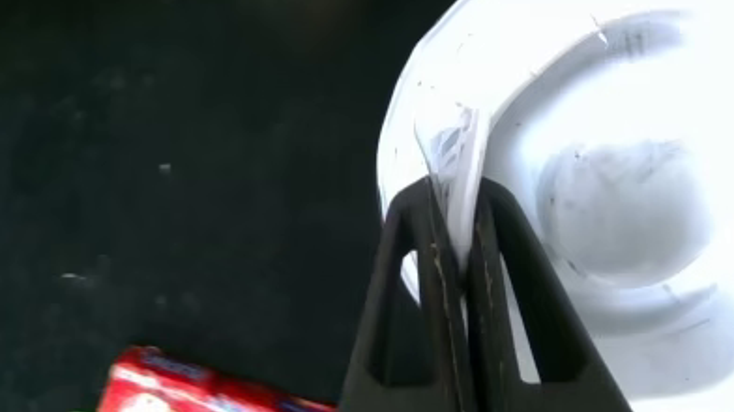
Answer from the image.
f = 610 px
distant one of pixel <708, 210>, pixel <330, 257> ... Pixel <330, 257>.
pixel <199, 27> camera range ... 18.1cm.
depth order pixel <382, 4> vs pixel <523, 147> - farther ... Pixel <382, 4>.
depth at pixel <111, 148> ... 18.4cm.
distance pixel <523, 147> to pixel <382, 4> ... 7.9cm.
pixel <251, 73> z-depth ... 18.4cm.
